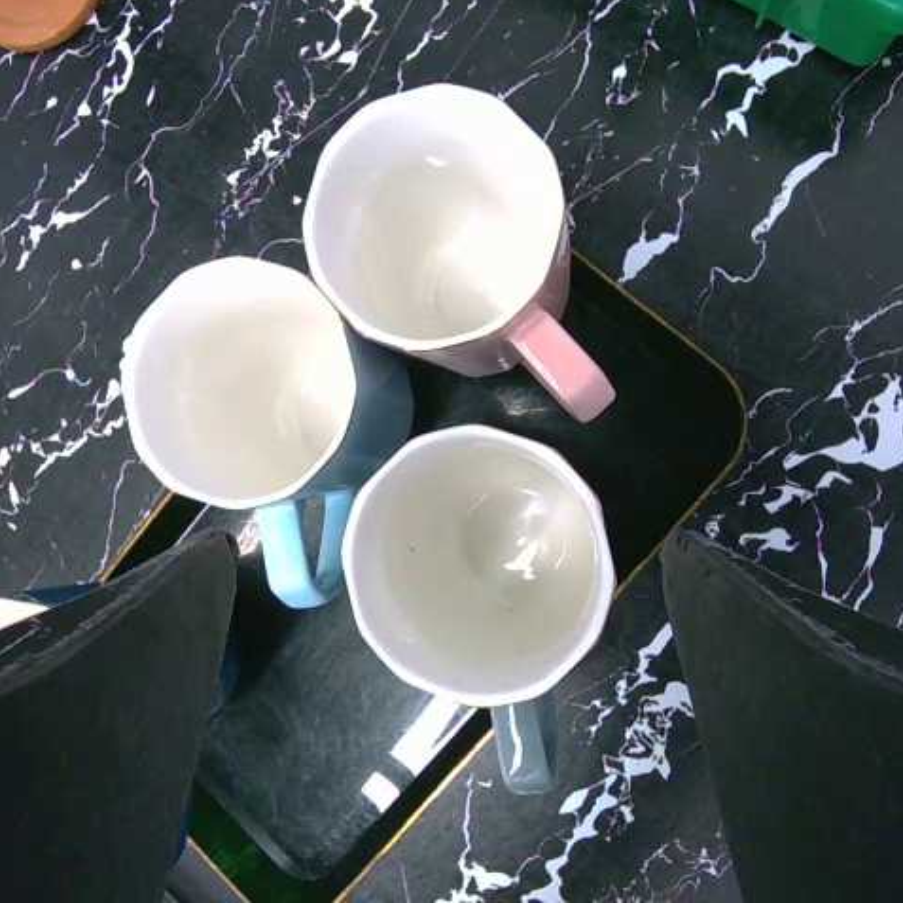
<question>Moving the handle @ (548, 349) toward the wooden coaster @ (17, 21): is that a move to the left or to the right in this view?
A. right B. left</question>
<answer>B</answer>
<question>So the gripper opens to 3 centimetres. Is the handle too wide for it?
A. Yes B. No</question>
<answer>B</answer>
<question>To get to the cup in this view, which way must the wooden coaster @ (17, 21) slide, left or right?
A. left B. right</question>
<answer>B</answer>
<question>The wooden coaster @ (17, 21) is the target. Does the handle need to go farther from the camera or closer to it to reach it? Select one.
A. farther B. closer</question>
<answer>A</answer>
